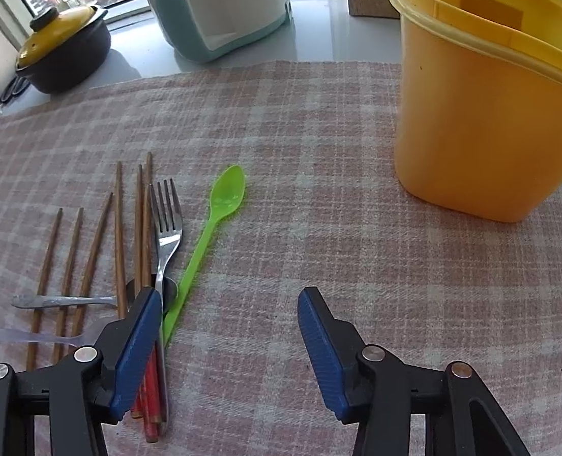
Prompt: If I'm looking through this camera, how far away is pixel (x=451, y=49)? I need it in cm.
Response: 9.5 centimeters

Prompt: What's the camera's distance to pixel (x=203, y=291)? I need it in cm.
Response: 19.8 centimeters

Prompt: What's the z-distance of pixel (x=362, y=158) from the camera? I need it in cm.
Response: 22.8 centimeters

Prompt: Pixel (x=255, y=104) farther than pixel (x=322, y=235) by? I need it in cm.
Response: 6.1 centimeters

Prompt: Pixel (x=221, y=22) — depth? I need it in cm.
Response: 27.1 centimeters

Prompt: Let me know the depth of pixel (x=181, y=357). I need it in cm.
Response: 18.0 centimeters

Prompt: What distance separates pixel (x=181, y=357) from pixel (x=203, y=291)? I need it in cm.
Response: 4.7 centimeters

Prompt: distance from pixel (x=362, y=158) to pixel (x=221, y=22)? I need it in cm.
Response: 20.5 centimeters

